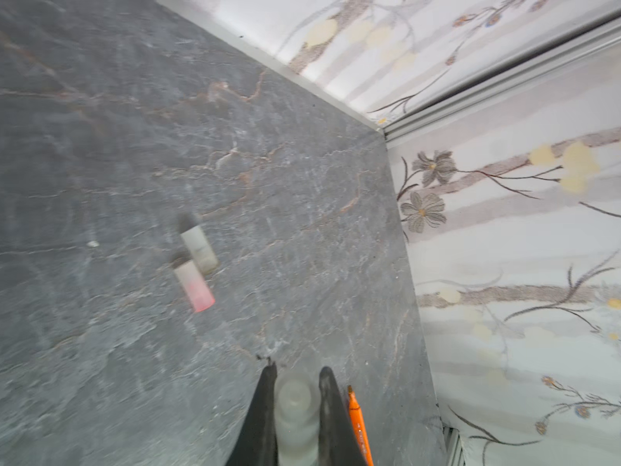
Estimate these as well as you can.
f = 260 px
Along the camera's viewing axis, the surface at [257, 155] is 11.1 inches out.
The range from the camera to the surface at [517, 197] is 22.6 inches.
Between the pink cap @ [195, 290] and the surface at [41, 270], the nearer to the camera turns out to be the surface at [41, 270].
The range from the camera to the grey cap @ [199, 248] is 7.8 inches.
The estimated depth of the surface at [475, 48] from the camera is 19.2 inches.
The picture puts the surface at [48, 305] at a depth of 5.3 inches.
